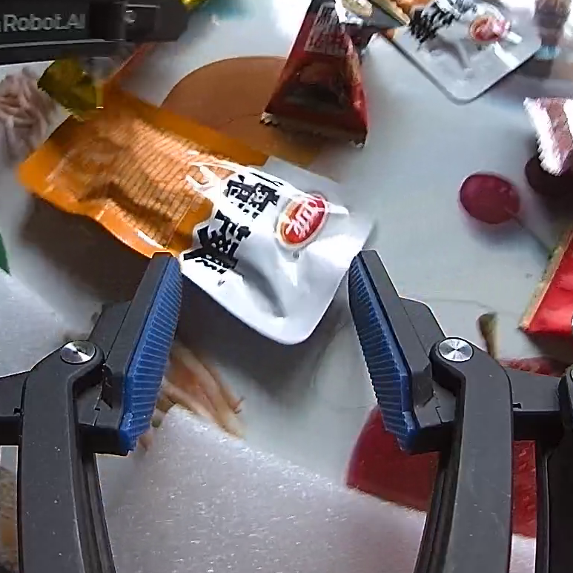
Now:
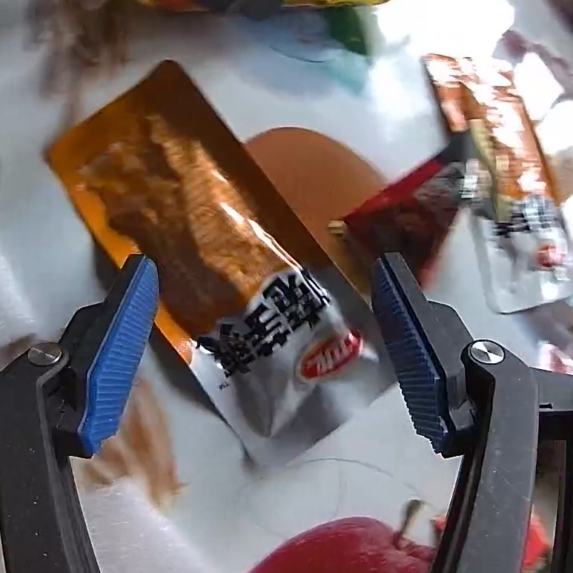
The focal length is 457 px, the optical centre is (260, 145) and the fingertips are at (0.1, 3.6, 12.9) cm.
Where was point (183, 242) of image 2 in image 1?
[144, 184]
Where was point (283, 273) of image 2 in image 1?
[233, 176]
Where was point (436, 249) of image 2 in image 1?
[356, 81]
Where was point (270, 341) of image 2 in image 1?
[244, 224]
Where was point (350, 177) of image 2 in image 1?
[259, 75]
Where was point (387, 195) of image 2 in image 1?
[289, 66]
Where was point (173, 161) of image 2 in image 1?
[119, 141]
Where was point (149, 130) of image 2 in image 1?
[95, 132]
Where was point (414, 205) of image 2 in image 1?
[310, 57]
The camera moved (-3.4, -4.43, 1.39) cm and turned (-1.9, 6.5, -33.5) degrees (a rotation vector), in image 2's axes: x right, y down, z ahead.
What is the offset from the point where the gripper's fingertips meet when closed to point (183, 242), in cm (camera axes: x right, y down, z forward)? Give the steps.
Same point in image 1: (144, 184)
Lens distortion: small
Without the rotation = (144, 184) rotated by (1.9, -6.5, 33.5) degrees = (92, 83)
Disparity in y = 83 - 242 = -159 px
Pixels from centre = 83 - 145 = -62 px
Depth = (focal length × move down - pixels from centre × move ahead) / disparity = (457 × (-4.43) - (-62) × 1.39) / (-159) = (-2024.51 - (-86.18)) / (-159) = -1938.33 / (-159) = 12.2 cm
Right of the camera = (x - centre x) × depth / focal length = (183 - 260) × 12.2 / 457 = -2.1 cm
Down from the camera = (y - centre y) × depth / focal length = (242 - 145) × 12.2 / 457 = 2.6 cm
Offset = (right, down, depth) - fingertips = (-2.1, 2.6, 12.2) - (0.1, 3.6, 12.9) = (-2.2, -1.0, -0.7) cm
Between the fingers? maybe
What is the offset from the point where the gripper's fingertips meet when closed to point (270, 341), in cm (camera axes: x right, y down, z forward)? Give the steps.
Same point in image 1: (244, 224)
Lens distortion: significant, but it mostly cancels in the depth
Without the rotation = (244, 224) rotated by (1.9, -6.5, 33.5) degrees = (157, 173)
Disparity in y = 173 - 341 = -168 px
Pixels from centre = 173 - 145 = 28 px
Depth = (focal length × move down - pixels from centre × move ahead) / disparity = (457 × (-4.43) - 28 × 1.39) / (-168) = (-2024.51 - 38.92) / (-168) = -2063.43 / (-168) = 12.3 cm
Right of the camera ≈ 0.3 cm
Down from the camera ≈ 5.6 cm
Offset = (right, down, depth) - fingertips = (0.3, 5.6, 12.3) - (0.1, 3.6, 12.9) = (0.2, 2.0, -0.6) cm
Between the fingers? maybe
